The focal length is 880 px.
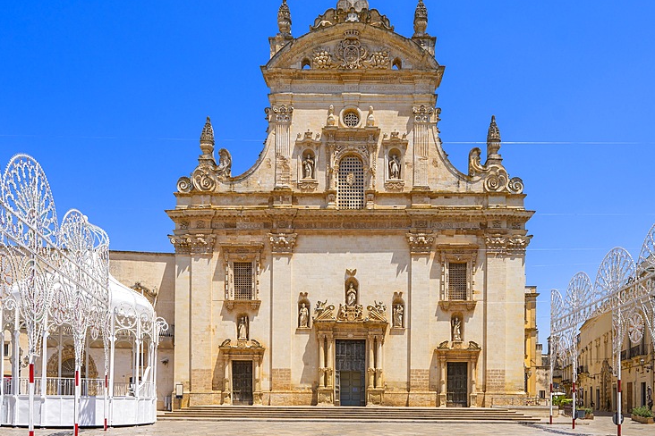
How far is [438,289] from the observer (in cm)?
4178

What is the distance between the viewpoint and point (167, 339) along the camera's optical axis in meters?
44.3

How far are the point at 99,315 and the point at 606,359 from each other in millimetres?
35980

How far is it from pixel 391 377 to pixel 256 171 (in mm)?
11829

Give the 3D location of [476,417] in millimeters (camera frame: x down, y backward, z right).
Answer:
(8763, -38383, 6528)

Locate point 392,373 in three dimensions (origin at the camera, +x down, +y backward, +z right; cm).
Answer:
(733, -4155, 307)

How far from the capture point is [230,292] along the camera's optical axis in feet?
138

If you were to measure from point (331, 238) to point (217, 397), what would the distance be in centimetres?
910

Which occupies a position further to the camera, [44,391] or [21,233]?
[44,391]

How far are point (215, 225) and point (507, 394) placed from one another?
15984mm

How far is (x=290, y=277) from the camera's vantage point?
1655 inches

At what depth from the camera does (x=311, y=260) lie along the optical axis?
1663 inches

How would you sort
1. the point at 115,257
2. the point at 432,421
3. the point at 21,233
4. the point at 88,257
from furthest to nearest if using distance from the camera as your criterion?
the point at 115,257 > the point at 432,421 > the point at 88,257 > the point at 21,233

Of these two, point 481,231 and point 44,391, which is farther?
point 481,231

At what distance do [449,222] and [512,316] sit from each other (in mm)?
5359

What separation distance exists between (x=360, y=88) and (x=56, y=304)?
69.3 ft

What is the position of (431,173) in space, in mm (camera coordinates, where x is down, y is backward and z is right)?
(-2149, -42451, 5058)

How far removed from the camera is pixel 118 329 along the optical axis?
99.9 feet

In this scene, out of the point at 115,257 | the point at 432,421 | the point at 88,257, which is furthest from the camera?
the point at 115,257

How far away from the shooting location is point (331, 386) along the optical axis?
135ft

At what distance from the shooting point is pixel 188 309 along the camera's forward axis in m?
42.2

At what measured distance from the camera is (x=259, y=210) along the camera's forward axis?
4214cm
